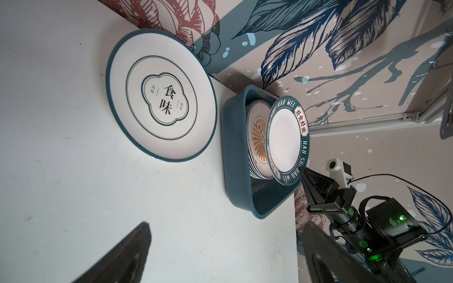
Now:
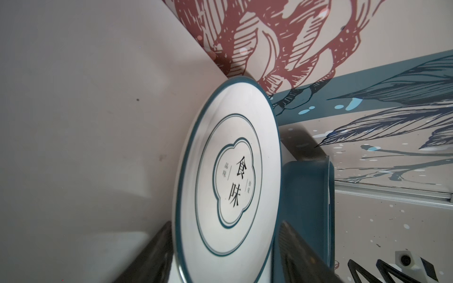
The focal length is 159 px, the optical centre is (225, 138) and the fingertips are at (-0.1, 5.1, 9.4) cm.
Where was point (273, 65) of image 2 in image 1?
[176, 19]
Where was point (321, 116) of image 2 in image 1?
[240, 55]
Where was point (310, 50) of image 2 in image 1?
[189, 3]
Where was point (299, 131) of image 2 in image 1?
[238, 75]
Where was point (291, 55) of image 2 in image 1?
[181, 9]
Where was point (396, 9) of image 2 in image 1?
out of view
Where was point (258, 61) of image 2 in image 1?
[166, 19]
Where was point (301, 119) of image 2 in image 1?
[230, 62]
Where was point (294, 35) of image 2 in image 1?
out of view
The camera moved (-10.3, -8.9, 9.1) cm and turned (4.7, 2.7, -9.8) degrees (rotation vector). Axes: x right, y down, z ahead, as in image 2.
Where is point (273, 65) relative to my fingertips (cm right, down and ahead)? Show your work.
Same point in image 1: (176, 19)
Lens distortion: small
Corrected for the turn = (176, 19) rotated by (-4.7, -2.7, 9.8) degrees = (190, 30)
Parallax in x = 190 - 273 = -83 px
Pixels from centre = 190 - 225 = -35 px
Depth = (focal length * move right - pixels from centre * move ahead) / parallax = (159 * (-10.3) - (-35) * 9.1) / (-83) = (-1637.7 - (-318.5)) / (-83) = -1319.2 / (-83) = 15.9 cm
Right of the camera ~ 4.8 cm
Down from the camera ~ -6.8 cm
Offset = (right, down, depth) - fingertips = (4.8, -6.8, 15.9) - (-0.1, 5.1, 9.4) = (4.9, -11.9, 6.5) cm
Would closing now pinch that exact spot? no
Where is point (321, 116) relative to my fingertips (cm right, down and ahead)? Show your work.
Same point in image 1: (240, 55)
Lens distortion: small
Corrected for the turn = (240, 55) rotated by (-4.7, -2.7, 9.8) degrees = (244, 74)
Parallax in x = 244 - 321 = -77 px
Pixels from centre = 244 - 225 = 19 px
Depth = (focal length * move right - pixels from centre * move ahead) / parallax = (159 * (-10.3) - 19 * 9.1) / (-77) = (-1637.7 - 172.9) / (-77) = -1810.6 / (-77) = 23.5 cm
Right of the camera ~ 14.1 cm
Down from the camera ~ -3.0 cm
Offset = (right, down, depth) - fingertips = (14.1, -3.0, 23.5) - (-0.1, 5.1, 9.4) = (14.2, -8.1, 14.1) cm
Would closing now pinch that exact spot? no
